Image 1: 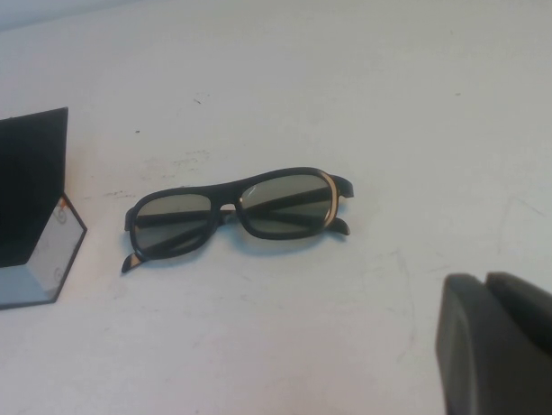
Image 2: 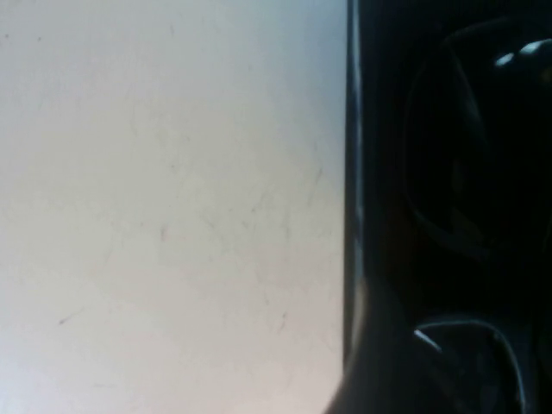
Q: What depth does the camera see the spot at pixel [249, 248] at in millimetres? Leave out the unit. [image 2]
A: 163
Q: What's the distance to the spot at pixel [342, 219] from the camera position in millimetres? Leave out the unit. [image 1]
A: 337
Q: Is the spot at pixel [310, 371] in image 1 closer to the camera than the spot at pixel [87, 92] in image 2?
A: no
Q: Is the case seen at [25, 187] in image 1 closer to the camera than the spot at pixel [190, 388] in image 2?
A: no
